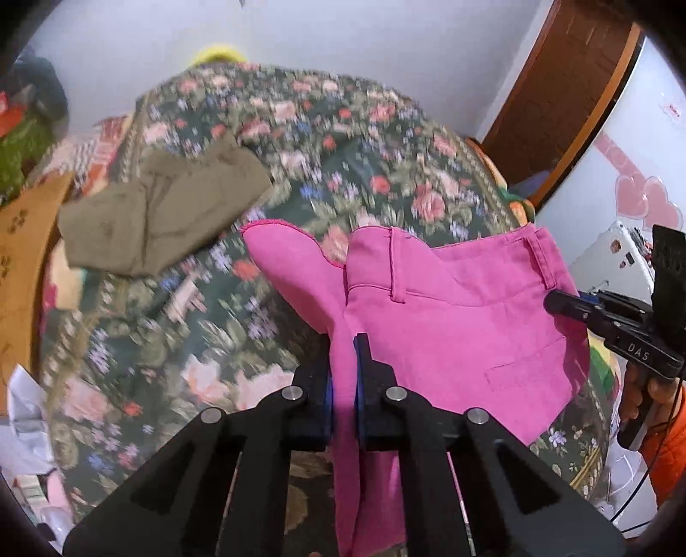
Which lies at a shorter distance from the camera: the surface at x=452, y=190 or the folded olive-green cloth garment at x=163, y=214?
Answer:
the folded olive-green cloth garment at x=163, y=214
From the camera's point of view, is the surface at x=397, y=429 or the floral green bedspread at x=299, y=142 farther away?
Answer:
the floral green bedspread at x=299, y=142
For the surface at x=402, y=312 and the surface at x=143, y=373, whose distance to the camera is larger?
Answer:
the surface at x=143, y=373
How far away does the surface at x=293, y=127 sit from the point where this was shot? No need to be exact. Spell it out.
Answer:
forty-two centimetres
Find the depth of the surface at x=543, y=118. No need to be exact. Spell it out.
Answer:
one hundred thirty centimetres
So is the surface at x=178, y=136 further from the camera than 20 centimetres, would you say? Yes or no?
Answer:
yes
